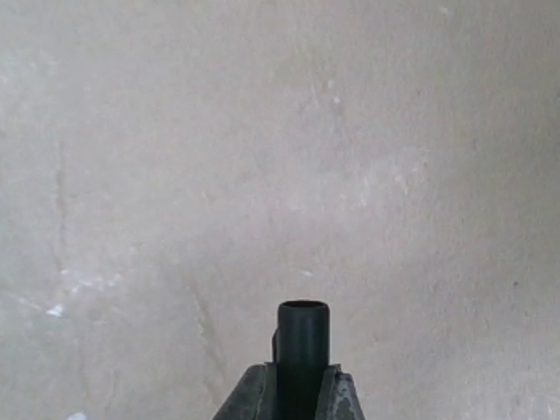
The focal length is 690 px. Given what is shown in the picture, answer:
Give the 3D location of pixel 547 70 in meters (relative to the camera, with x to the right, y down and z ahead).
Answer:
(0.086, -0.044, 0.218)

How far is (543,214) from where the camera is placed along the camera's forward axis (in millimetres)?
215

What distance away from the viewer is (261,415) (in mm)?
112

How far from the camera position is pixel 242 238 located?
21.9 cm

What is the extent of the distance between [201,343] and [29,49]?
105 millimetres

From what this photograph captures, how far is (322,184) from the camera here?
219 millimetres

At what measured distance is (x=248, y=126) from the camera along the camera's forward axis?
0.724 ft

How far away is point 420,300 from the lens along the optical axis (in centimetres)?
21.5

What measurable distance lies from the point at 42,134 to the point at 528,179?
0.502ft

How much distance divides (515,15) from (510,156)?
0.147 feet

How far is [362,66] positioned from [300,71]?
0.065ft

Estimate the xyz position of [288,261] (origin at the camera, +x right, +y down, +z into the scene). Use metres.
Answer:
(0.003, 0.017, 0.218)

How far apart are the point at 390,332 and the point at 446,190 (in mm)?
48

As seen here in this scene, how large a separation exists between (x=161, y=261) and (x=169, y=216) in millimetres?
14

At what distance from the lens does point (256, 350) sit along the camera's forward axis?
217mm

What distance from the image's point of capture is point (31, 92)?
224mm

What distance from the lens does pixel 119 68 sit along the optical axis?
223 mm

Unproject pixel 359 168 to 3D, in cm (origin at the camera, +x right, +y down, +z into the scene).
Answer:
(2.6, -1.3, 21.9)
